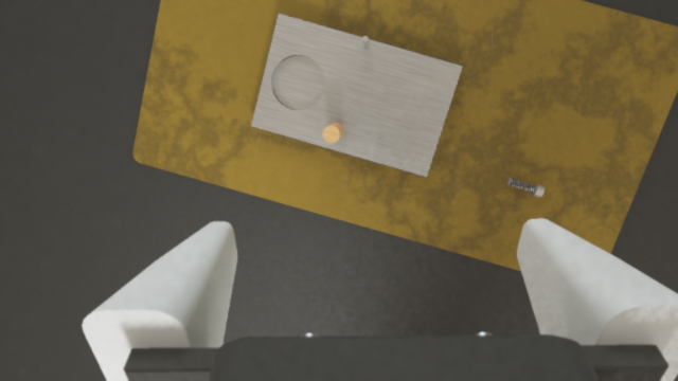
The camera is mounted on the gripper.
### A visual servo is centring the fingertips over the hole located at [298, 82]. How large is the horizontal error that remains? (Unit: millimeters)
90

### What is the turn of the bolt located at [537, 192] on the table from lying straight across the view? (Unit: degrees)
18

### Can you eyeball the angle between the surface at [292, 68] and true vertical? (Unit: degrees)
90

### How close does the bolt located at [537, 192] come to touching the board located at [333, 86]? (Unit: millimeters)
77

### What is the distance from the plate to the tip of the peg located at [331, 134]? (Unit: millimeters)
43

